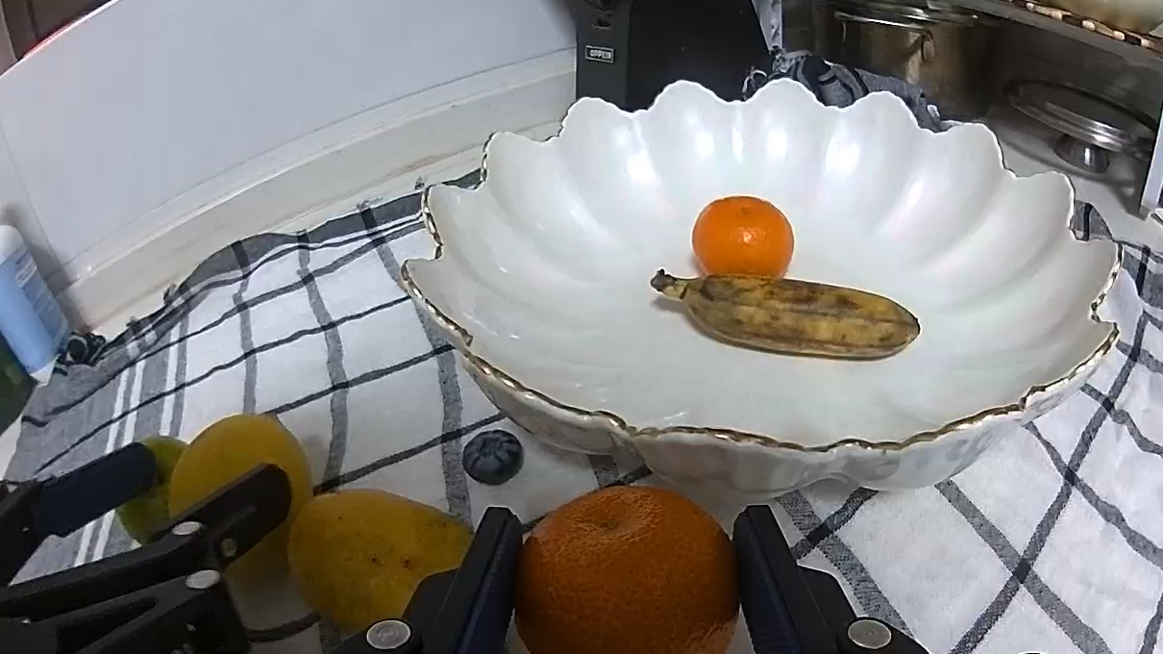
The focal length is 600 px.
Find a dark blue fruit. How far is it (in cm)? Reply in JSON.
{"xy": [495, 455], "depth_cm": 20.6}
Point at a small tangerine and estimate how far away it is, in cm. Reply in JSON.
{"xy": [743, 237], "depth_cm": 25.0}
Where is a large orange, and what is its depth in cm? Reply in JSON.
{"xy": [625, 590], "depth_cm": 9.8}
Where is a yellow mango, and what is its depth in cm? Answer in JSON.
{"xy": [373, 551], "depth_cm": 15.3}
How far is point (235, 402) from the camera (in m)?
0.26
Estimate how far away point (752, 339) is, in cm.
22.7
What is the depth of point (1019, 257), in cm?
22.5
